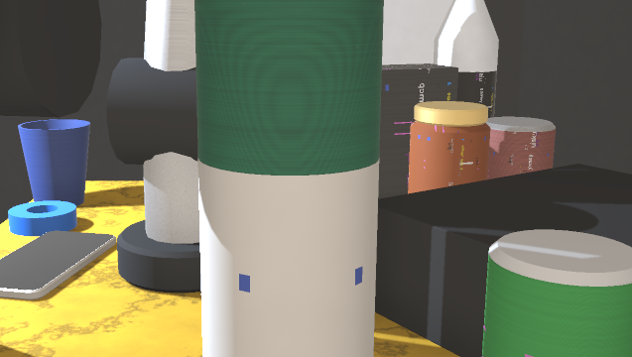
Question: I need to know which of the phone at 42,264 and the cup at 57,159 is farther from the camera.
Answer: The cup

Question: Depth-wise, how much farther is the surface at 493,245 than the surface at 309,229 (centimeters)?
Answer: 5.5 cm

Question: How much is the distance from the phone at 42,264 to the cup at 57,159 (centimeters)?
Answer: 21.3 cm

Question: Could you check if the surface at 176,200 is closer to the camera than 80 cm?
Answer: Yes

